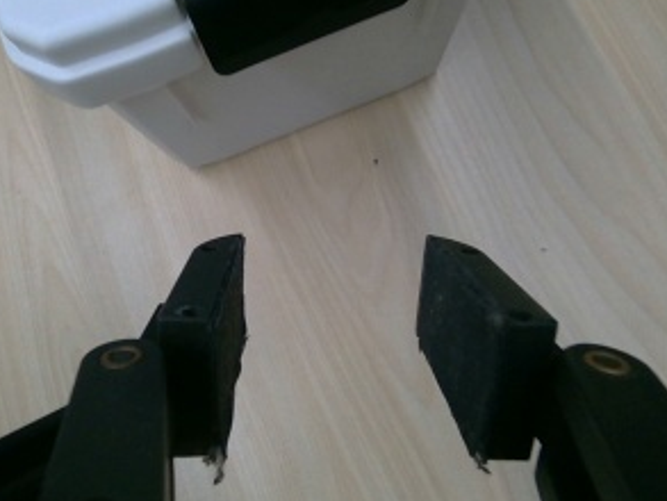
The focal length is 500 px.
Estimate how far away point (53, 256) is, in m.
0.284
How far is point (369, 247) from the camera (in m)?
0.265
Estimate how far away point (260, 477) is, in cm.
25.2
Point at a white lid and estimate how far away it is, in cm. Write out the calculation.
Location: (92, 21)
Endpoints: (1, 35), (192, 35)
Size in pixels = 192 - 1 = 191 px
Actual size: about 5.4 cm
Distance = focal length * actual size / size in pixels = 500 * 5.4 / 191 = 14.1 cm
